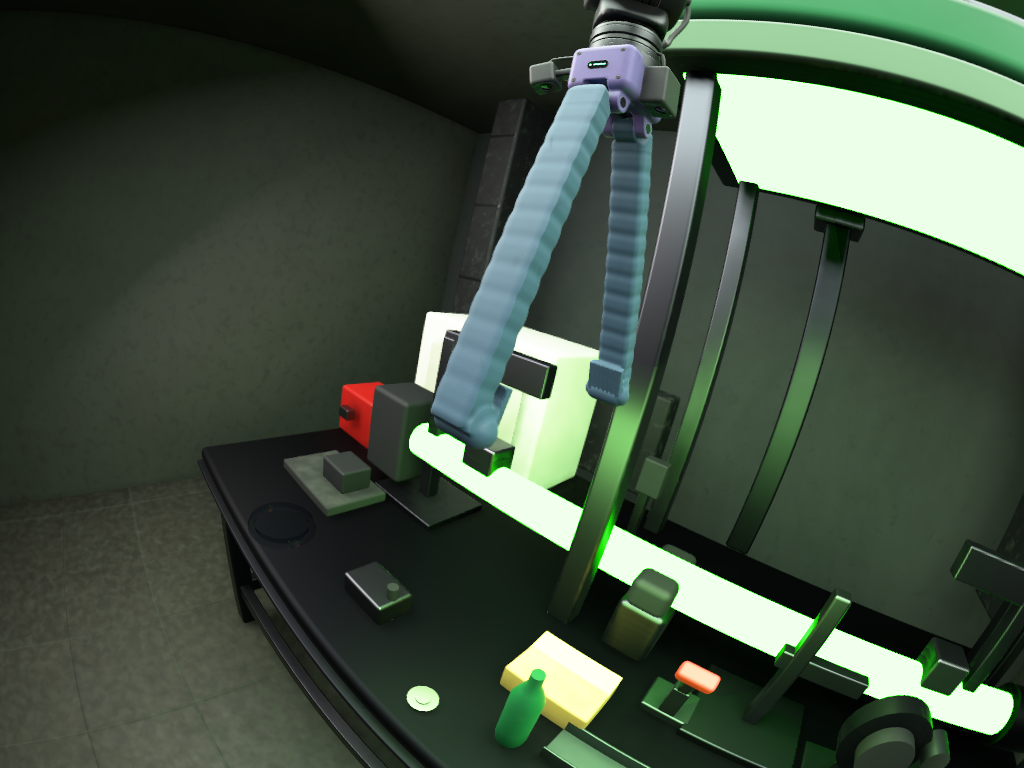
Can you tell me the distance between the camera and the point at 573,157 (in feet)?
0.85

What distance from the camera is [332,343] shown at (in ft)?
8.76

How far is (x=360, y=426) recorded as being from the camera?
4.851ft

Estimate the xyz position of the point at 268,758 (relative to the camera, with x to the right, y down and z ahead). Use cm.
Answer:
(-76.4, 117.6, 82.2)

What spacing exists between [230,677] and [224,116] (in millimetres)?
2583

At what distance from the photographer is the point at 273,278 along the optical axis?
2.20 m

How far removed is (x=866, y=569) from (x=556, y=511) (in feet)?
6.52

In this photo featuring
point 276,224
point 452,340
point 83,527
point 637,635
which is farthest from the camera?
point 276,224

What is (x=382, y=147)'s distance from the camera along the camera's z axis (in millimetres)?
2423

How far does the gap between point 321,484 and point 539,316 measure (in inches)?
75.88

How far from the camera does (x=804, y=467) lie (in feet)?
5.91

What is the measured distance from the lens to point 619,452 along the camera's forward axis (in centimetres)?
75.2

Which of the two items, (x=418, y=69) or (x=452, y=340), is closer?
(x=452, y=340)

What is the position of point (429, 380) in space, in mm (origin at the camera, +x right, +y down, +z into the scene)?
(-305, -13, 1566)

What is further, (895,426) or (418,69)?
(418,69)

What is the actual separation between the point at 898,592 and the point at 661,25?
8.686ft

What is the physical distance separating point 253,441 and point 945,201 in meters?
2.10

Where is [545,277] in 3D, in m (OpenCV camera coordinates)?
(0.216, -0.688, 2.708)

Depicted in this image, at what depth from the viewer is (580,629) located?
0.84 m

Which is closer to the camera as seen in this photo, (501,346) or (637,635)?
(501,346)

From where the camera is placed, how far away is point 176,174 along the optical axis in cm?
153.3

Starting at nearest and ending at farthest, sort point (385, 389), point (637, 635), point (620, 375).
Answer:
1. point (620, 375)
2. point (637, 635)
3. point (385, 389)

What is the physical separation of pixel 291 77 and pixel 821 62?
2.53 metres
